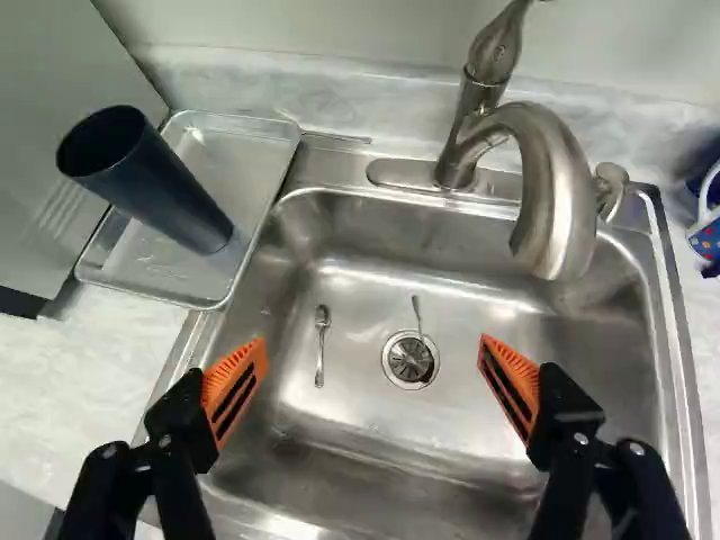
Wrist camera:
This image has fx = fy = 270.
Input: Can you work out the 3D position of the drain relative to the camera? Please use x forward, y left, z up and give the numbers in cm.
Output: (53.9, -8.1, -16.9)
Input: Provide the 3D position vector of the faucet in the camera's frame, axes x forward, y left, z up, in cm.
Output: (17.0, -11.6, 3.0)
